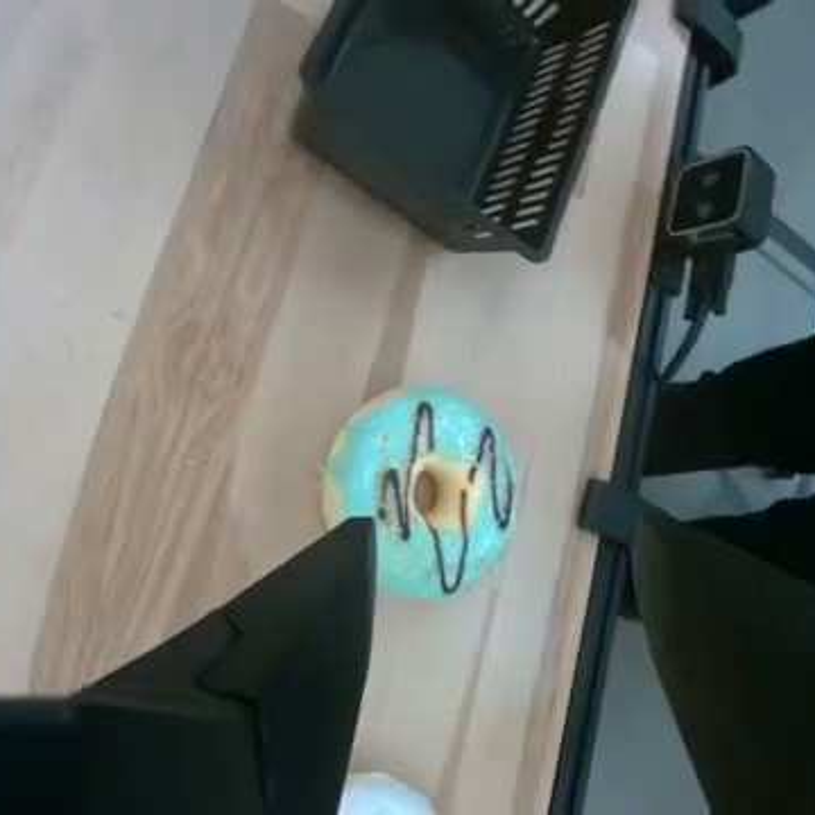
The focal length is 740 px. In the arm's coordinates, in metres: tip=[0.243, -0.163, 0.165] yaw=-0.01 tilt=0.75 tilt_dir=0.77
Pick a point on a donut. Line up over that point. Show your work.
Donut: pixel (422, 474)
Where the gripper would land: (193, 534)
Gap right in the picture ≈ 0.082 m
Gap up in the picture ≈ 0.024 m
Picture right, in the arm's axes = (cos(yaw), sin(yaw)) = (cos(-0.01), sin(-0.01)) = (1.000, -0.010)
Picture up, in the arm's axes = (-sin(yaw), cos(yaw)) = (0.010, 1.000)
Move = gap right × picture right + gap up × picture up = 0.082 × (1.000, -0.010) + 0.024 × (0.010, 1.000) = (0.082, 0.023) m
Target = tip + move = (0.243, -0.163) + (0.082, 0.023) = (0.325, -0.140) m
Distance to move = √(0.082² + 0.023²) = 0.085 m
Lined up before moving (within 0.02 m)? 0.085 ≥ 0.02, so no
